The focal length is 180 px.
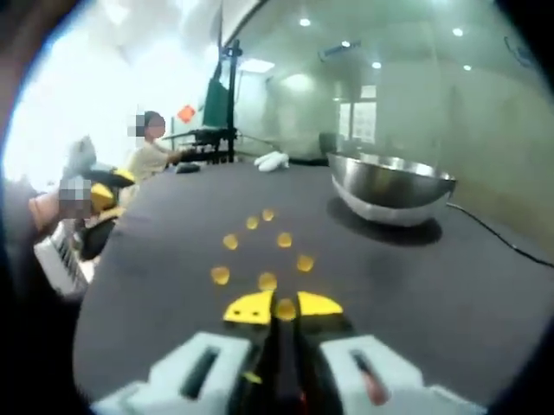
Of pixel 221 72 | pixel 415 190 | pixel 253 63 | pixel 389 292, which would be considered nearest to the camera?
pixel 389 292

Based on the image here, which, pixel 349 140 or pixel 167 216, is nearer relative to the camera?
pixel 167 216

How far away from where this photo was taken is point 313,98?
2.467 feet

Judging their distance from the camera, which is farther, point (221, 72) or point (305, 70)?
point (305, 70)

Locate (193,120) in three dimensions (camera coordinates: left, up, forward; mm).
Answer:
(2084, 2007, 3355)

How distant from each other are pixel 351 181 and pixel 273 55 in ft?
4.201

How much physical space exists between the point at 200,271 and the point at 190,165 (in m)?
0.605

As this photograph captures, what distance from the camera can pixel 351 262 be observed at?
167 millimetres

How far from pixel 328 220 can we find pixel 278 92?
3.484 feet

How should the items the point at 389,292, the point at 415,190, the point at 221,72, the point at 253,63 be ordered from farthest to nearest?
the point at 253,63
the point at 221,72
the point at 415,190
the point at 389,292

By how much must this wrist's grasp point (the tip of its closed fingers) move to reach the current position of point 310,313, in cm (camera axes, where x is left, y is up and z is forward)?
(-0.1, 0.4, -4.9)

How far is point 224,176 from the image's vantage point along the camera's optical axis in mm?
511

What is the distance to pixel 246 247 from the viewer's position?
0.188 meters

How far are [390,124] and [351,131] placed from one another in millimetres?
177

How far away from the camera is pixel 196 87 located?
2.854m

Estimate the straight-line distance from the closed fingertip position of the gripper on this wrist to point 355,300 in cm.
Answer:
4.5

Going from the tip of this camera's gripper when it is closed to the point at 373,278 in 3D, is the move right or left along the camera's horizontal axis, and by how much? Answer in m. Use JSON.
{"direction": "right", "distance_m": 0.067}

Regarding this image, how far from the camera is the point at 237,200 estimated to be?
0.324 metres

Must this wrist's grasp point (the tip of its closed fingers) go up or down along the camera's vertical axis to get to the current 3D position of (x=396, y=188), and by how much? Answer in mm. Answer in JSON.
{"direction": "up", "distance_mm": 76}

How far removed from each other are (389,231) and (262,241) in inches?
6.78

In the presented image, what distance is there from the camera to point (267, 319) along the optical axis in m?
0.074

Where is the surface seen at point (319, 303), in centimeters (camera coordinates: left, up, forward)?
(-1.8, -5.1, 8.8)

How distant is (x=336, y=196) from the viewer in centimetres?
35.8

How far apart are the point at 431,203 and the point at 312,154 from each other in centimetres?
76.8

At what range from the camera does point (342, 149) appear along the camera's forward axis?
0.703 m

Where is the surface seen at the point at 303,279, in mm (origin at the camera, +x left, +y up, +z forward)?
(-15, -59, 146)

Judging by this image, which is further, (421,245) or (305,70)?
(305,70)
